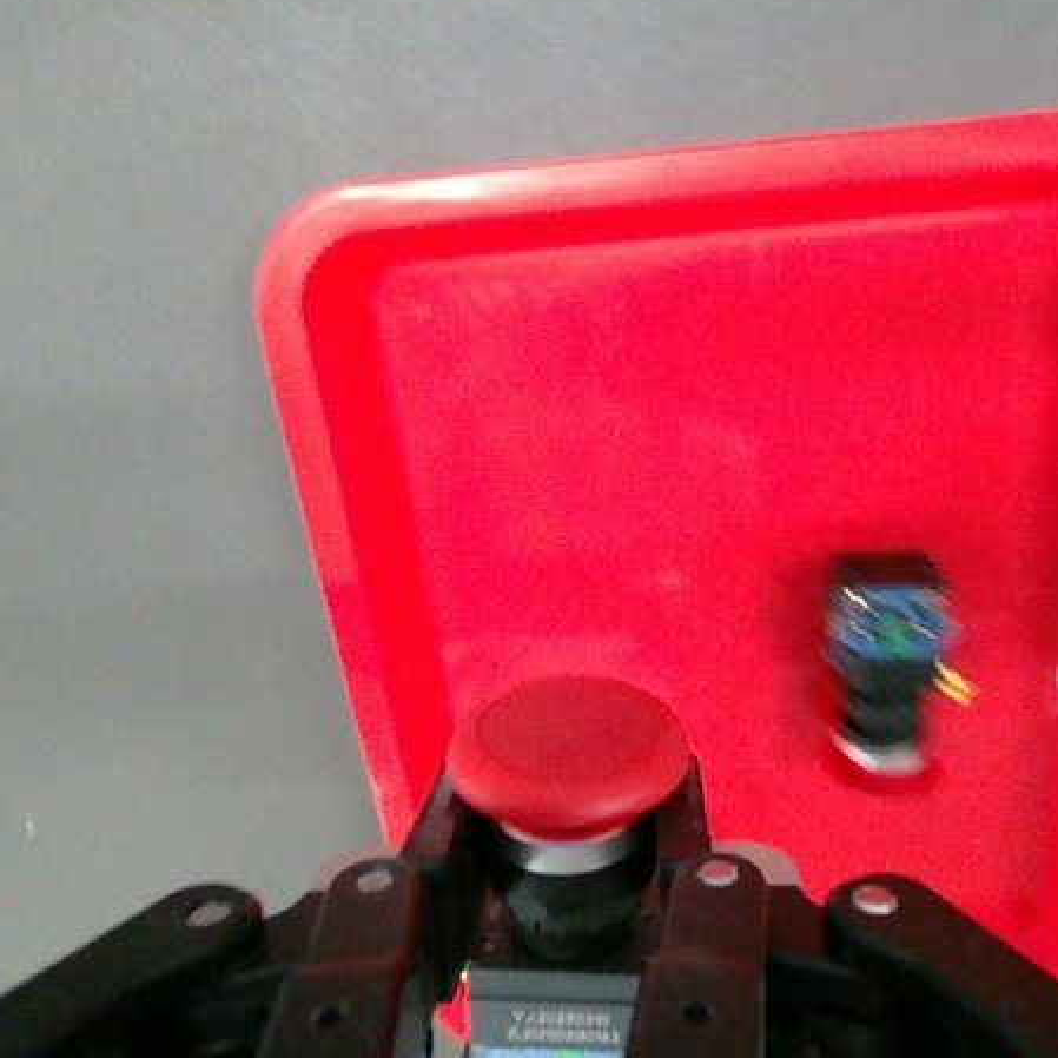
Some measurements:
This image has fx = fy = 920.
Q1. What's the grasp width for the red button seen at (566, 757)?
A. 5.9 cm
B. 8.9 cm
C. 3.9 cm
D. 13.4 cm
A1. C

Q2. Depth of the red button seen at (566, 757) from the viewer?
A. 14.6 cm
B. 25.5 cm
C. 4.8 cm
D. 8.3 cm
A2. A

